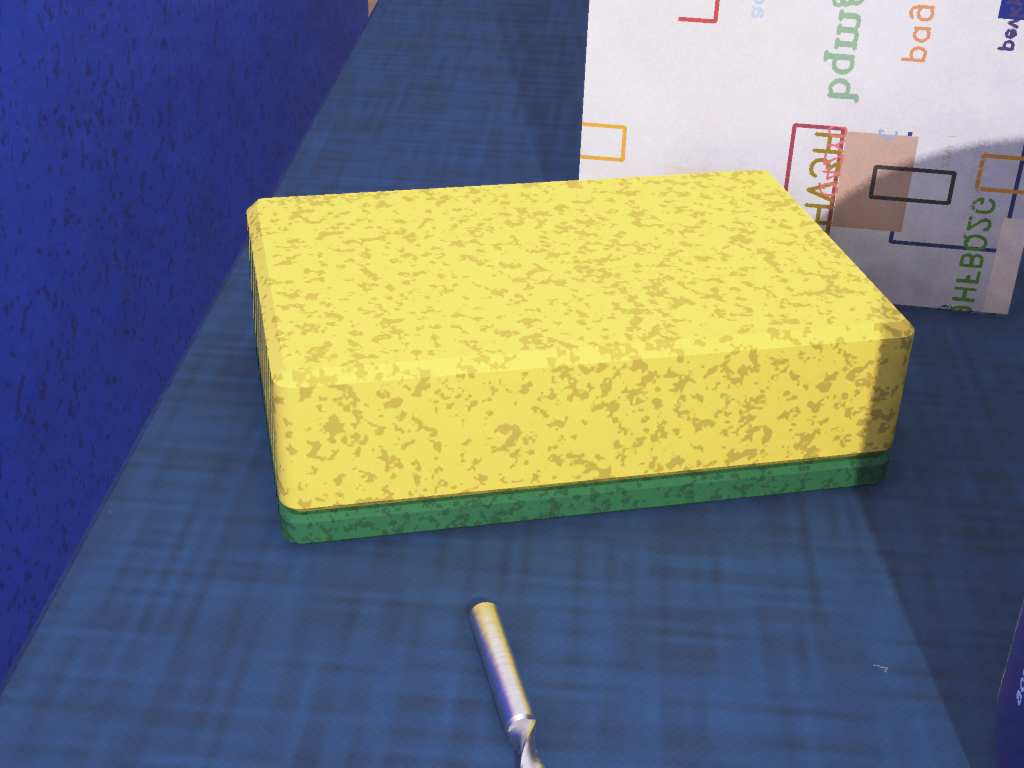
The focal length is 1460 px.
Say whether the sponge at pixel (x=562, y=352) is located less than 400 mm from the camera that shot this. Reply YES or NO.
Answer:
YES
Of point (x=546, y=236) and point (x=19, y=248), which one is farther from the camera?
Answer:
point (x=19, y=248)
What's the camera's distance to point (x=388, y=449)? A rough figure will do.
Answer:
234 mm
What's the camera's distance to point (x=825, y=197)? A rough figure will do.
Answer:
310 mm
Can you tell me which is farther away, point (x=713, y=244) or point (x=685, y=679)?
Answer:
point (x=713, y=244)
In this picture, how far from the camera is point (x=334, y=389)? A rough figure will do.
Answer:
226 mm
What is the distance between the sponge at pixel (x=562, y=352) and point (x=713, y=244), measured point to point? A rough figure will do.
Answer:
50 mm
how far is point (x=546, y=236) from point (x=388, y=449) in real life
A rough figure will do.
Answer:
58 mm
